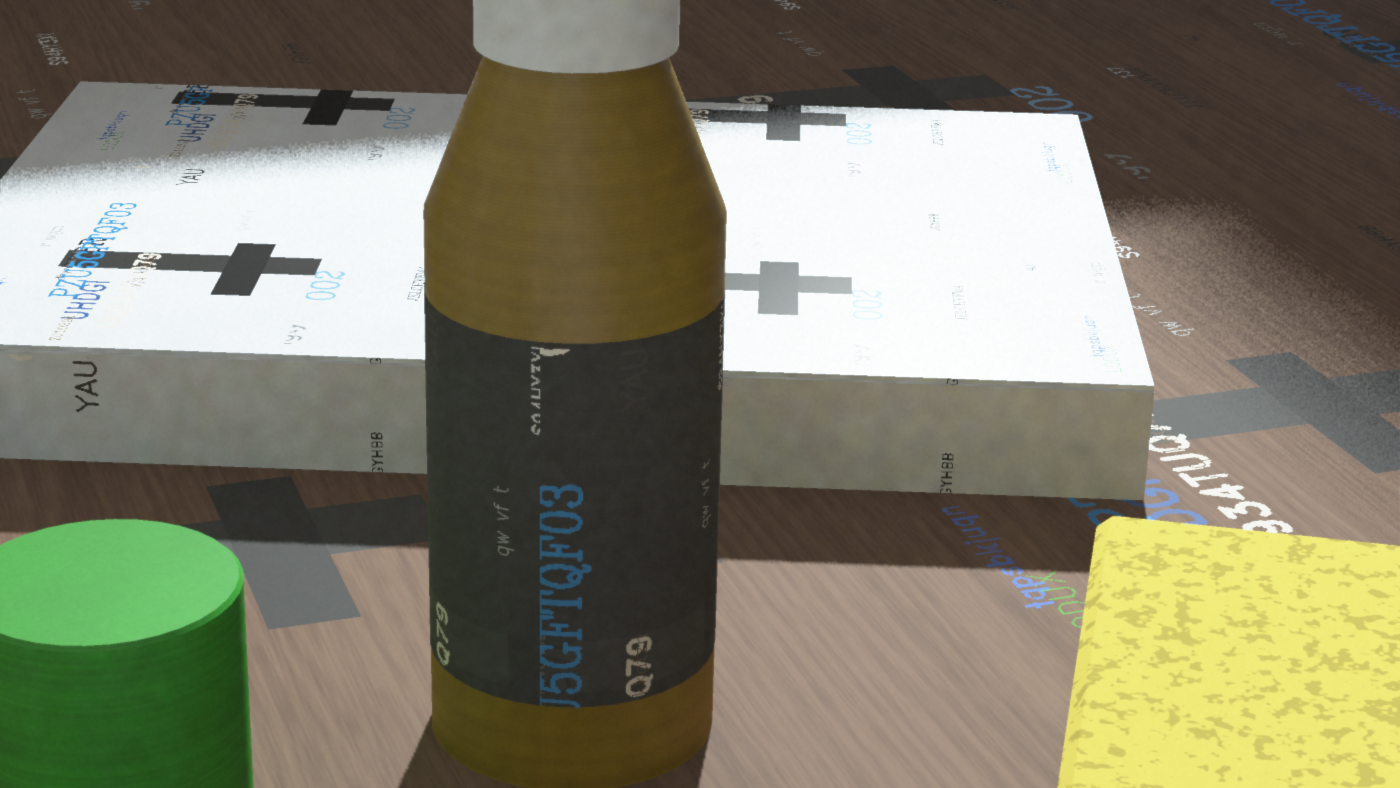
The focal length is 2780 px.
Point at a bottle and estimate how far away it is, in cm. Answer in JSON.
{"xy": [573, 402], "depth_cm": 40.5}
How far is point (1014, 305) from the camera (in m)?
0.559
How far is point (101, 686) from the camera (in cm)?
37.8
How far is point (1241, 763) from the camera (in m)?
0.369
